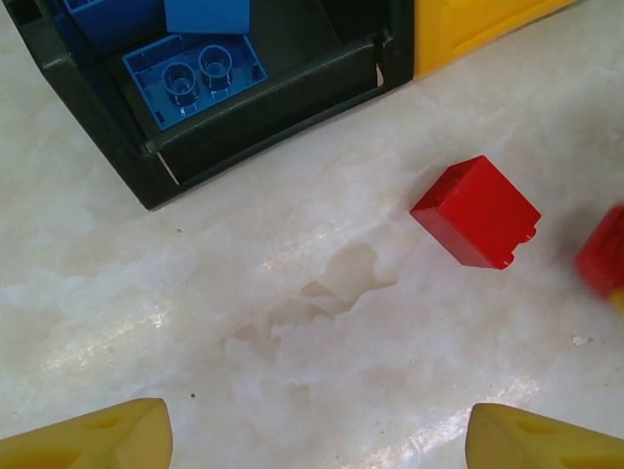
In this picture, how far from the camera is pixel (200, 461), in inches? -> 8.3 inches
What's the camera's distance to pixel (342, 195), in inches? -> 8.8 inches
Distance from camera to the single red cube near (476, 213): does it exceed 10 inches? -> No
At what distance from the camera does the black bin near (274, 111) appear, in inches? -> 7.1 inches
